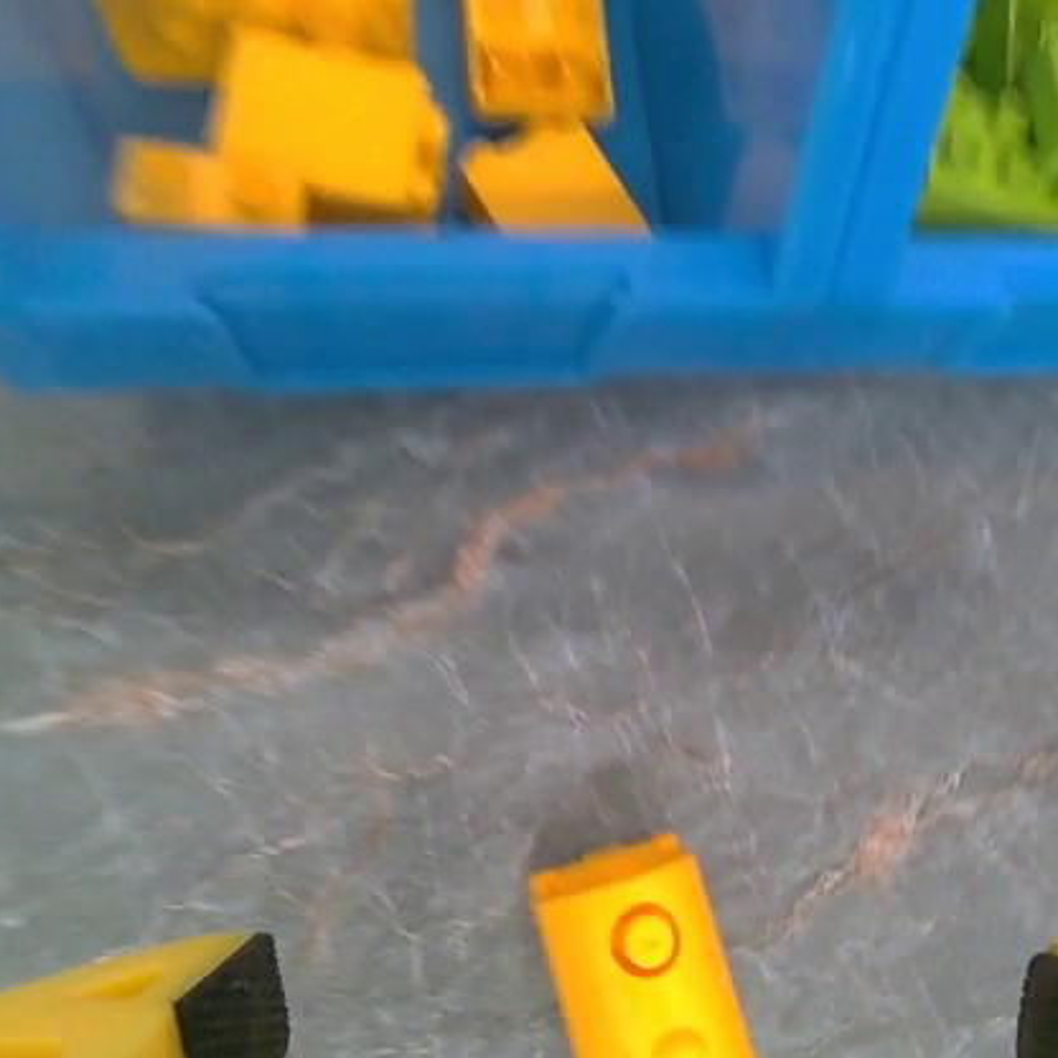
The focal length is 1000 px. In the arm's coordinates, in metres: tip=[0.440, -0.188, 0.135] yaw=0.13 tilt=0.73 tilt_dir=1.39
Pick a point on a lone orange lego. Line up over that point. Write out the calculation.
Lone orange lego: pixel (642, 982)
Spot straight below the gripper: (507, 915)
Offset right in the picture ≈ 0.022 m
Offset up in the picture ≈ -0.011 m
Picture right, in the arm's axes = (cos(yaw), sin(yaw)) = (cos(0.13), sin(0.13)) = (0.992, 0.130)
Picture up, in the arm's axes = (-sin(yaw), cos(yaw)) = (-0.130, 0.992)
Move = offset right · picture right + offset up · picture up = 0.022 · (0.992, 0.130) + (-0.011) · (-0.130, 0.992) = (0.023, -0.008) m
New position = tip + move = (0.440, -0.188) + (0.023, -0.008) = (0.463, -0.196) m
Distance to move = √(0.023² + (-0.008)²) = 0.024 m
Lined up to begin with (within 0.02 m)? 0.024 ≥ 0.02, so no
